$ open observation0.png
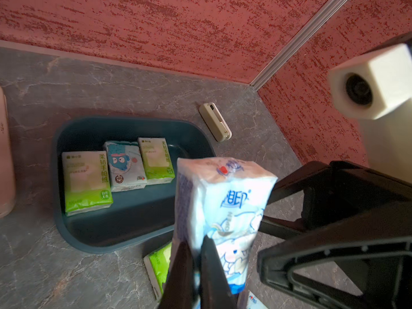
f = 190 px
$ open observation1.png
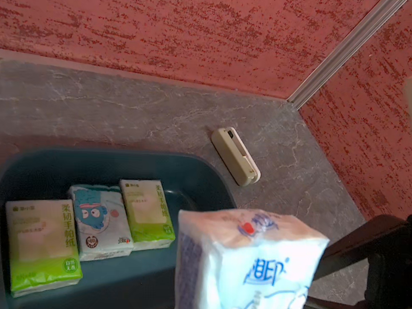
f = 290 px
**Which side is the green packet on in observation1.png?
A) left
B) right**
A

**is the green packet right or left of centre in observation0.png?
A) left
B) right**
A

